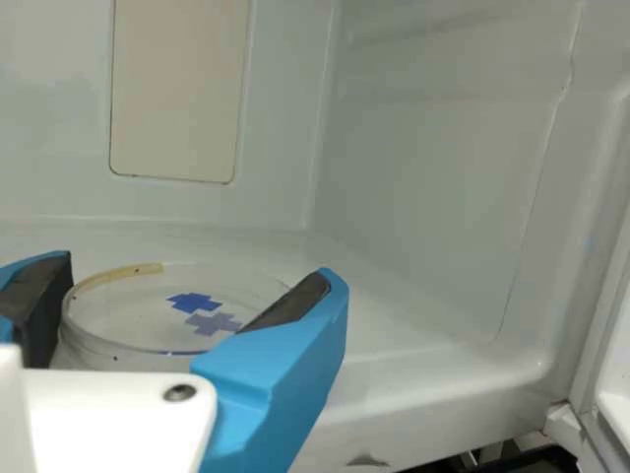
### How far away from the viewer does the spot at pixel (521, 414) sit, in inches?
About 7.9 in.

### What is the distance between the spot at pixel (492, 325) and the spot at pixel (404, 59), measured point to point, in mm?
About 177 mm.

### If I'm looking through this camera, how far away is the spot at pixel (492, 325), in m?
About 0.224 m.

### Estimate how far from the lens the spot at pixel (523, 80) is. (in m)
About 0.212 m.

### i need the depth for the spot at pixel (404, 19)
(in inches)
About 11.2 in.

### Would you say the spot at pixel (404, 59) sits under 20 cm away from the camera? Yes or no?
No.

